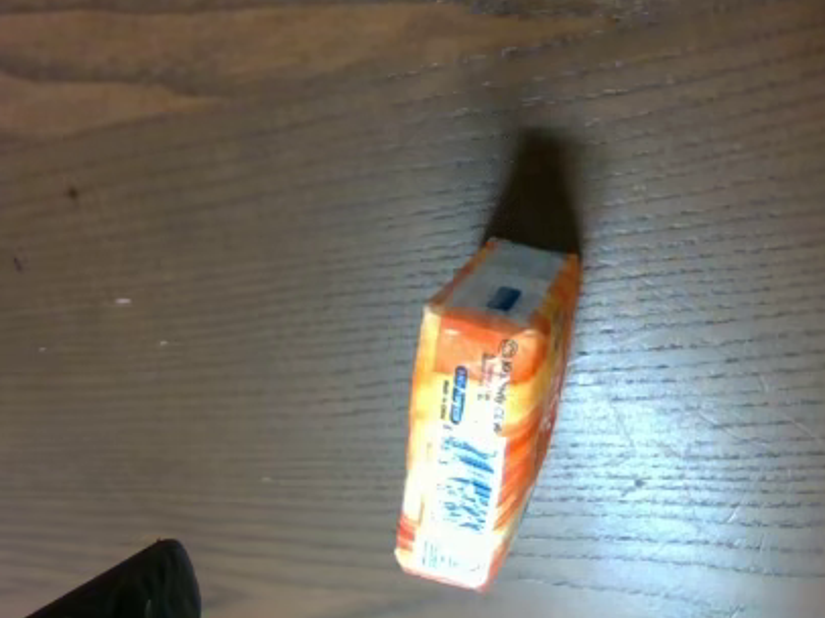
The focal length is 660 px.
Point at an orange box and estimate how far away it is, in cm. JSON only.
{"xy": [498, 318], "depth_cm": 13.3}
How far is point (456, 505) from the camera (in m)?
0.152
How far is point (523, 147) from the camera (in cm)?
16.5
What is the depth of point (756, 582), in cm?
21.1
